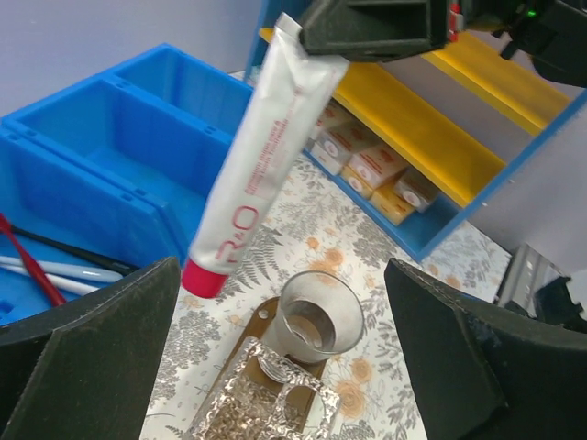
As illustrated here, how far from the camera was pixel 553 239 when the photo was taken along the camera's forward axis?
0.715 metres

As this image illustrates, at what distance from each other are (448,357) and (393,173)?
1.895 ft

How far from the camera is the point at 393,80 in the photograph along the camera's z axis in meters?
0.713

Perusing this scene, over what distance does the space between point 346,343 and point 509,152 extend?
563 mm

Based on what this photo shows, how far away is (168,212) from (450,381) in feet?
1.097

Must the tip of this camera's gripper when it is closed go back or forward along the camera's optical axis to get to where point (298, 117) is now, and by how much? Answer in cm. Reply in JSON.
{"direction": "forward", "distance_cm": 4.2}

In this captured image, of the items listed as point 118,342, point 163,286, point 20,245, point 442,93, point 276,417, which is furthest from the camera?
point 442,93

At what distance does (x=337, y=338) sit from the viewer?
35.3cm

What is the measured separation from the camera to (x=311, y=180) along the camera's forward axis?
0.661 m

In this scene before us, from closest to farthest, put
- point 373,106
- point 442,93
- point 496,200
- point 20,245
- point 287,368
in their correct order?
point 287,368, point 20,245, point 373,106, point 442,93, point 496,200

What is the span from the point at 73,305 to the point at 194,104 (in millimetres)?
596

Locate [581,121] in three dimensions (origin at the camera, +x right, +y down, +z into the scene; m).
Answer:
(0.499, -0.173, 0.602)

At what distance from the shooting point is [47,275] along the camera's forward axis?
383 mm

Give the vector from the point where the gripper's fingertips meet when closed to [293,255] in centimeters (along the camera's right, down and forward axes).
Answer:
(1.3, 2.9, 38.4)

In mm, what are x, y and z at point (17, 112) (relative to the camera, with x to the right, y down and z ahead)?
(-295, -122, 390)

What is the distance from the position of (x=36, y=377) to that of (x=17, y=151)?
15.67 inches

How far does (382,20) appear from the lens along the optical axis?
203 mm

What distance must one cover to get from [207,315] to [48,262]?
185mm

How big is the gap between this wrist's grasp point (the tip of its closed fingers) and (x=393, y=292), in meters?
0.045

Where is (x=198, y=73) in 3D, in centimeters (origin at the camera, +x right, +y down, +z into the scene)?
(-14.5, -24.7, 59.2)

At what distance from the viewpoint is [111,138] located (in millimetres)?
535

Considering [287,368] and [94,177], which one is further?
[94,177]

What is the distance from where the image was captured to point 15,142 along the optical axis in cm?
36.3

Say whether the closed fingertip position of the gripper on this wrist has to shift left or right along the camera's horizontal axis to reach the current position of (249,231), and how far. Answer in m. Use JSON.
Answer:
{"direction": "left", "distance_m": 0.020}

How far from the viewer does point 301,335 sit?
38.5 cm

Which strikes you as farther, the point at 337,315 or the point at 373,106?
the point at 373,106

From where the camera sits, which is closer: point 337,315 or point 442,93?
point 337,315
